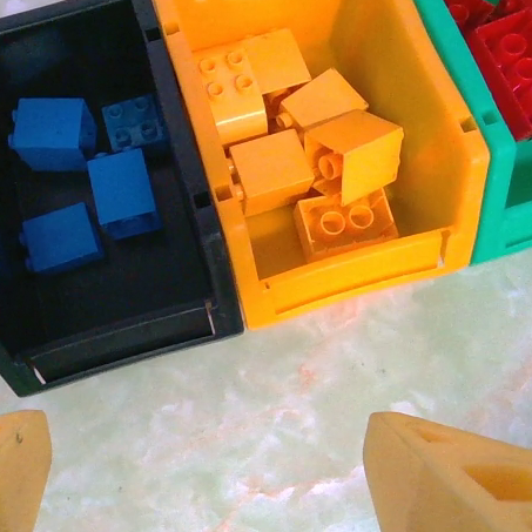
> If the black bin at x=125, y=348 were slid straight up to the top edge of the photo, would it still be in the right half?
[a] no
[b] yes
a
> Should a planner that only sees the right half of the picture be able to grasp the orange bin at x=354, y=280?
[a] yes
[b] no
a
